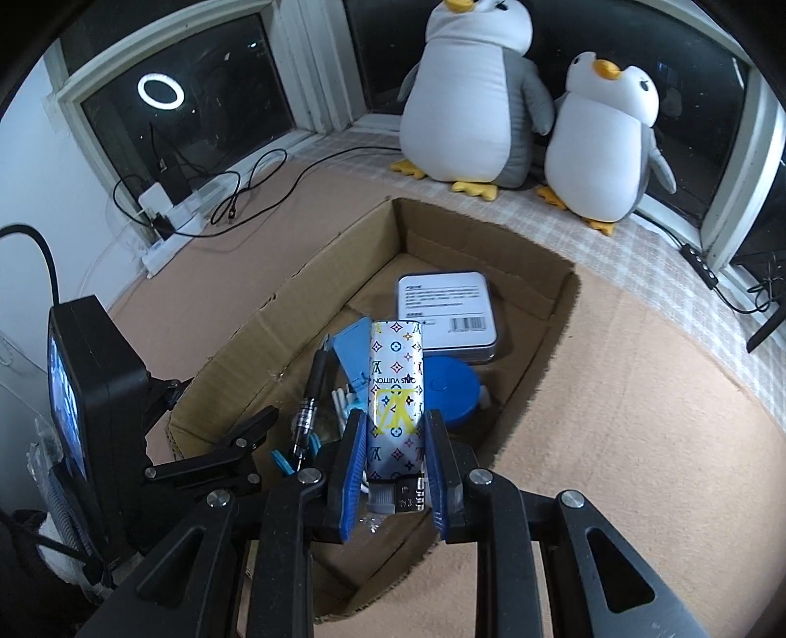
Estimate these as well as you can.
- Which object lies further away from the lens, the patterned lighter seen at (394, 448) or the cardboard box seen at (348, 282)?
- the cardboard box
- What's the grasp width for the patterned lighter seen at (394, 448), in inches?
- ~0.8 inches
